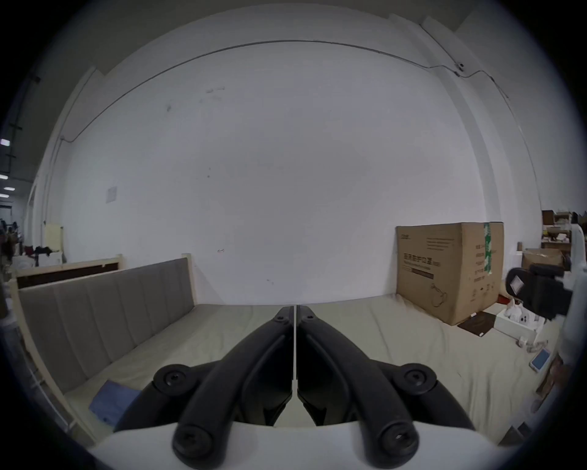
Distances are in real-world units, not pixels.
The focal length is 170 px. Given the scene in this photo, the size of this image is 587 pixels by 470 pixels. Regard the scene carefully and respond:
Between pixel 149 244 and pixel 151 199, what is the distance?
381 millimetres

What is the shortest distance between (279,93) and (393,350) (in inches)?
72.46

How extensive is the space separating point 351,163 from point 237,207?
2.860 feet

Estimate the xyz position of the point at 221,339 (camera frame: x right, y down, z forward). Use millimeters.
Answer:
(-340, 485, 676)

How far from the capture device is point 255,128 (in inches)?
45.18

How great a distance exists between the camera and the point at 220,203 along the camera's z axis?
1.145m

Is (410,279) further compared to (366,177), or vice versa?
(366,177)

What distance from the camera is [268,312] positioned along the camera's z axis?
1011 millimetres

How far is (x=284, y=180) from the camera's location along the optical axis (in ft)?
3.775

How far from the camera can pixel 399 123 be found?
115.0 centimetres

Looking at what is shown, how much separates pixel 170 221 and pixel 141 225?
0.364 meters

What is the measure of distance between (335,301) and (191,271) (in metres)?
1.065

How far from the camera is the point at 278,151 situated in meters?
1.150

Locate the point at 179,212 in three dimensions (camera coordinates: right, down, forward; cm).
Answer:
(-87.4, -18.1, 114.0)

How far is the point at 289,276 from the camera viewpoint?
3.773 ft

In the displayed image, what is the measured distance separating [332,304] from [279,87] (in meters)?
1.796

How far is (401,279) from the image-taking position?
1.077 m

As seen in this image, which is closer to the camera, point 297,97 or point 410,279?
point 410,279

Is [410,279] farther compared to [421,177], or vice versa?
[421,177]

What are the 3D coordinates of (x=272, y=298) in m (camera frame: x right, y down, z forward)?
(-0.145, 0.436, 1.148)

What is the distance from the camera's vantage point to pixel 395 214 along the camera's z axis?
1157 millimetres
